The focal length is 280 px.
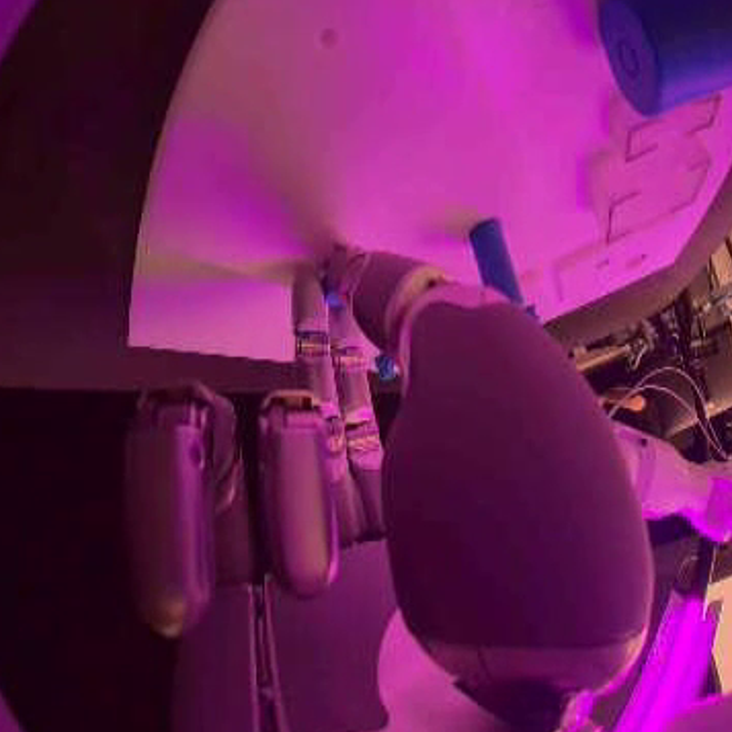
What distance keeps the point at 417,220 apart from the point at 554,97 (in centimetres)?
7.5

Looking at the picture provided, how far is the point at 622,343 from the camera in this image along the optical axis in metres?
1.133

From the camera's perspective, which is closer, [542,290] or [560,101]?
[560,101]

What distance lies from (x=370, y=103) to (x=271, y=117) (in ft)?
0.100

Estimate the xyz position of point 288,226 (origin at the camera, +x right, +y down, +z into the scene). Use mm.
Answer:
(-35, -48, 113)

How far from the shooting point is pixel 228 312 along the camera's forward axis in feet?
0.531

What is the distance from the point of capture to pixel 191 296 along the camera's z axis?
13.7 cm

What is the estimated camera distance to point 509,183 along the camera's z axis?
106 millimetres

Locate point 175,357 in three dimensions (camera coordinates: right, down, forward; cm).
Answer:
(-16.2, -0.6, 20.6)

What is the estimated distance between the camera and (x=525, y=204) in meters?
0.119

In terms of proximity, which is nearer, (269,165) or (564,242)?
(269,165)

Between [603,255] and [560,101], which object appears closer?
[560,101]

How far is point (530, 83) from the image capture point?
6.5cm

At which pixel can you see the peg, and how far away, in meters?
[495, 259], 0.111 meters

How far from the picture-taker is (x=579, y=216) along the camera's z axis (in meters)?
0.127

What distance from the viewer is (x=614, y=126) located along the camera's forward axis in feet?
0.234

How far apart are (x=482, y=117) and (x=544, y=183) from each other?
0.175 ft

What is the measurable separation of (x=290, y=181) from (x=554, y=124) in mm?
106
